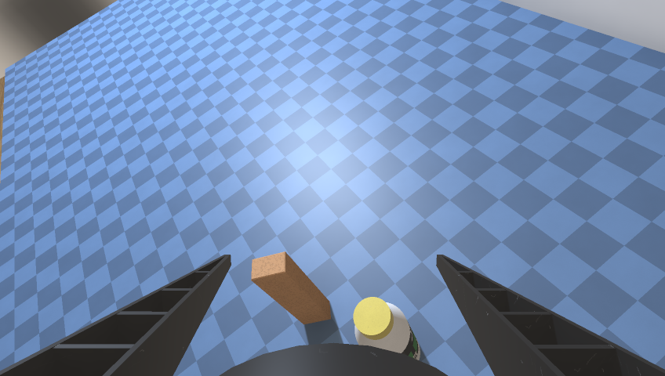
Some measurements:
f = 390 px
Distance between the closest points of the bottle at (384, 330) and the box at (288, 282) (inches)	2.2 inches
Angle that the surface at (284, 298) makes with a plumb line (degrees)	0 degrees
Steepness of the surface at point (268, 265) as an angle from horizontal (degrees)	0 degrees
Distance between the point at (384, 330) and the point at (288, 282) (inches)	3.8 inches
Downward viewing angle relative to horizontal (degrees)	49 degrees
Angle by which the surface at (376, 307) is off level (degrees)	0 degrees
